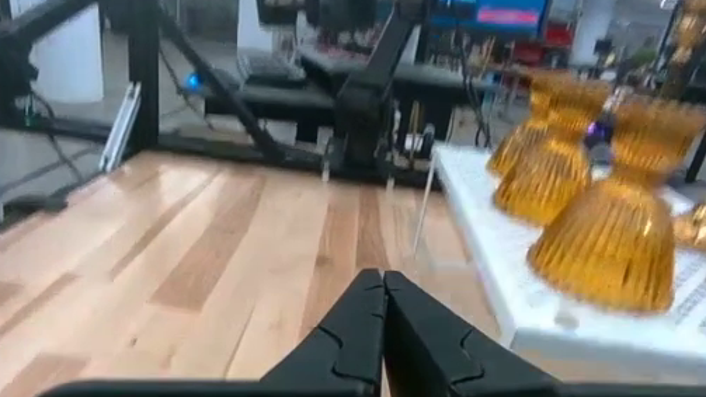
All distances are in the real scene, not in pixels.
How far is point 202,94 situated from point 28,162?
0.375 metres

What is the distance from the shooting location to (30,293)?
36.6 centimetres

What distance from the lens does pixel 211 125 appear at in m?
0.896

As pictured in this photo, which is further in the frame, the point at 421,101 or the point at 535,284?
the point at 421,101

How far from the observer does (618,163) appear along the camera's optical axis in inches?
9.24

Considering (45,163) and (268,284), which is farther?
(45,163)

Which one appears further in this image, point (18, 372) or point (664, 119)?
point (18, 372)

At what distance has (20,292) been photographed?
0.366 metres

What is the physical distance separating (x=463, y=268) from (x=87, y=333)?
1.247 ft

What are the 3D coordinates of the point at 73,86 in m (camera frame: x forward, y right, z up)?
(3.463, -2.154, 0.866)

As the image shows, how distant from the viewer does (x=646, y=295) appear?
21.3cm

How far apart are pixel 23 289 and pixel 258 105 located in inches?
28.17

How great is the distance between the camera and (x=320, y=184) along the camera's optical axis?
28.37 inches

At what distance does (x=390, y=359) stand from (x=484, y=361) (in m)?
0.028

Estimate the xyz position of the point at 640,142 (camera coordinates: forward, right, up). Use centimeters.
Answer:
(22.7, 14.0, 2.7)

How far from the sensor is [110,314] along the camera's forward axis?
358 mm

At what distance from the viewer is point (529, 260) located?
0.248 meters
